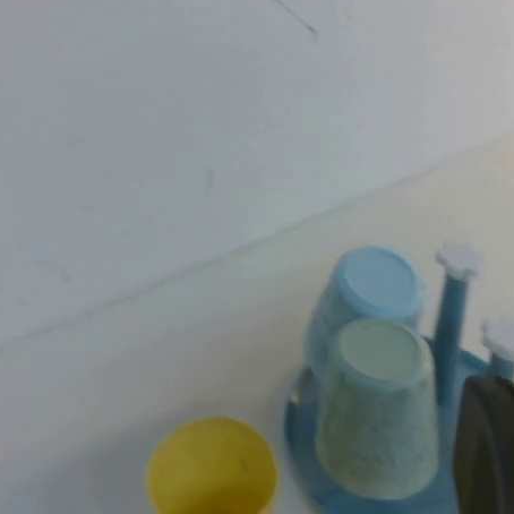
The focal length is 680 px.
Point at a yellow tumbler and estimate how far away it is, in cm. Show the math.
Pixel: (214, 468)
Endpoints: (148, 465), (275, 465)
Apparent size = 275 - 148 = 127 px
True size ≈ 7.9 cm
Distance = focal length · true size / apparent size = 680 · 7.9 / 127 = 42.3 cm
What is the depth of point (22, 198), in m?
0.54
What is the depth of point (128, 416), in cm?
56.2
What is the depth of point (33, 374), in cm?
60.3
